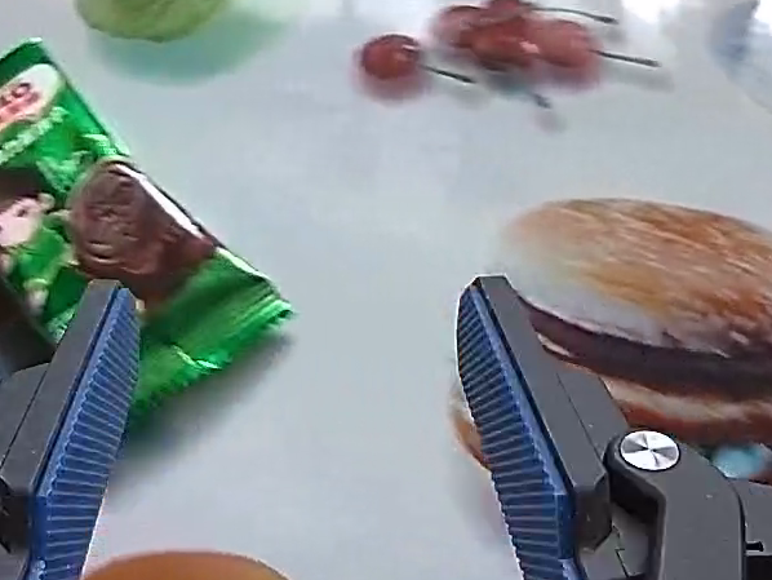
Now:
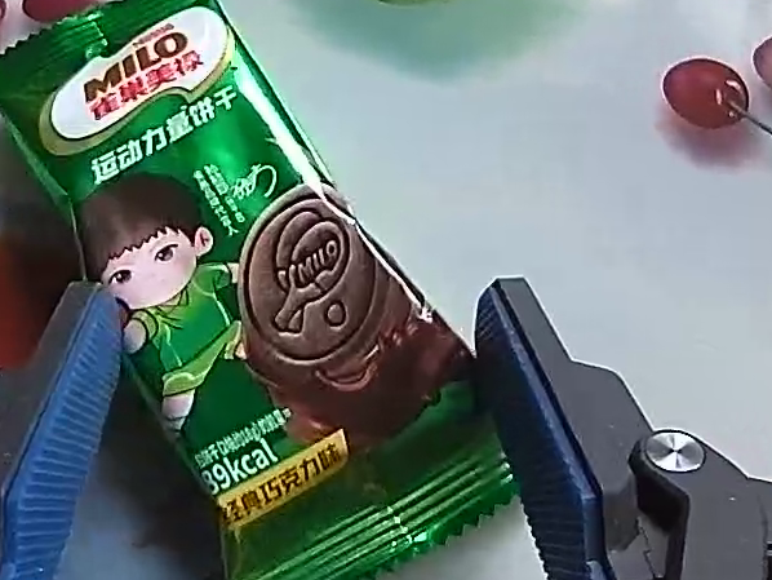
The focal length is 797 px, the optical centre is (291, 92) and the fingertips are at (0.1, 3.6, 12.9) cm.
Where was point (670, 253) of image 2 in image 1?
[367, 167]
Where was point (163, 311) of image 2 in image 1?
[24, 246]
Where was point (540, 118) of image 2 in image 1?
[269, 97]
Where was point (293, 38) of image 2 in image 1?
[100, 76]
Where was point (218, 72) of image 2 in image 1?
[53, 101]
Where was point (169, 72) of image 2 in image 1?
[20, 106]
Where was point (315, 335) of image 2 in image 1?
[117, 243]
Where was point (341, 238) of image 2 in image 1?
[131, 186]
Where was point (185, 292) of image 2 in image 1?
[37, 233]
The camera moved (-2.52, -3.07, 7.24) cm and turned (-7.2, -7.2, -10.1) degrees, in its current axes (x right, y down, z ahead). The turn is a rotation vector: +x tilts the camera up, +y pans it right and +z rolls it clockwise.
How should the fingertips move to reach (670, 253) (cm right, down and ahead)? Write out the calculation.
In image 1: (367, 167)
Lens distortion: too large to triangulate
Depth by eye ~ 13.2 cm
Right of the camera ~ 6.9 cm
Down from the camera ~ 2.9 cm
Offset = (right, down, depth) - fingertips = (6.9, 2.9, 13.2) - (0.1, 3.6, 12.9) = (6.8, -0.7, 0.3) cm
Between the fingers? no
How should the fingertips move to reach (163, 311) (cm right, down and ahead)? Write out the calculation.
In image 1: (24, 246)
Lens distortion: large, but it mostly cancels out here
Without the rotation = (24, 246) rotated by (7.2, 7.2, 10.1) degrees = (121, 103)
Disparity in y = 103 - 311 = -208 px
Pixels from centre = 103 - 92 = 11 px
Depth = (focal length * move down - pixels from centre * move ahead) / disparity = (797 * (-3.07) - 11 * 7.24) / (-208) = (-2446.79 - 79.64) / (-208) = -2526.43 / (-208) = 12.1 cm
Right of the camera ~ -2.0 cm
Down from the camera ~ 3.5 cm
Offset = (right, down, depth) - fingertips = (-2.0, 3.5, 12.1) - (0.1, 3.6, 12.9) = (-2.1, -0.1, -0.8) cm
Between the fingers? maybe
